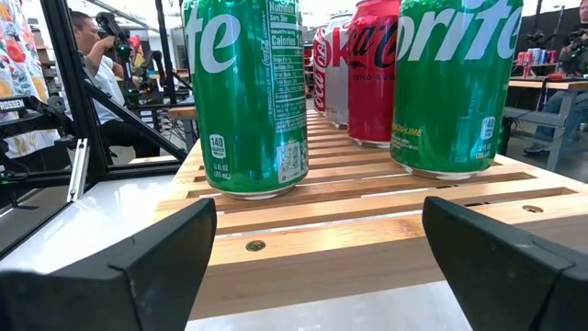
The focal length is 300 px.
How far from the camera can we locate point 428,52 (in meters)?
0.170

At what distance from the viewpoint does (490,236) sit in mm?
77

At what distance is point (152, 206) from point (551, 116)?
140.65 inches

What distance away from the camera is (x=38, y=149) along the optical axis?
2.868 m

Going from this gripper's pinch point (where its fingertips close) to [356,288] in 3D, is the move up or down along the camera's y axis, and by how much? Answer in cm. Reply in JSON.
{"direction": "down", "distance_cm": 3.7}

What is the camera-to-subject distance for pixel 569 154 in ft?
9.703

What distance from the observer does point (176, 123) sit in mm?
2094

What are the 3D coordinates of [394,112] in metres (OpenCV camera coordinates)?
(0.071, -0.038, 0.210)

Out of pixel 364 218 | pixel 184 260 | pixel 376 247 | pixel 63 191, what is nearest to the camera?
pixel 184 260

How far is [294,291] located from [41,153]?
3753 mm

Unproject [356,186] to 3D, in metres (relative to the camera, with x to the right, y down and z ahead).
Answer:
(0.041, 0.013, 0.195)

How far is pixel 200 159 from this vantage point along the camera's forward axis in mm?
270

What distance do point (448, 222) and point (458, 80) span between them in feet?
0.360

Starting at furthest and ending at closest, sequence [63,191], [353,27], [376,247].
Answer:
[63,191], [353,27], [376,247]

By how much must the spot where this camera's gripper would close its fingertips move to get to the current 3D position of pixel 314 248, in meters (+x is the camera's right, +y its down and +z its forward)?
(-0.001, 0.017, 0.021)

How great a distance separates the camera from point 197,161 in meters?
0.264

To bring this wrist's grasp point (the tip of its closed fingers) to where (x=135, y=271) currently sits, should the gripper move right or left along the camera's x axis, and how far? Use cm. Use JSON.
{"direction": "left", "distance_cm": 4.3}

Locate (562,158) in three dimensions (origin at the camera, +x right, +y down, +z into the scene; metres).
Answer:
(2.604, -0.081, 2.852)

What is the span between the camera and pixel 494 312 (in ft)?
0.248

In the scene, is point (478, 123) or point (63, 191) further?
point (63, 191)

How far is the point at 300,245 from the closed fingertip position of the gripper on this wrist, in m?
0.030

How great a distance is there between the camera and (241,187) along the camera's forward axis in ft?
0.543

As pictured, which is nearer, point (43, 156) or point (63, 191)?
point (63, 191)

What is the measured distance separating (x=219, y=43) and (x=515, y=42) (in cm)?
16.6

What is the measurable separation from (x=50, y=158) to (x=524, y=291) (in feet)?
12.852

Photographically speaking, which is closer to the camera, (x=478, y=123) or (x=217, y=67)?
(x=217, y=67)

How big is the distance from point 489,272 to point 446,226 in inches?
0.75
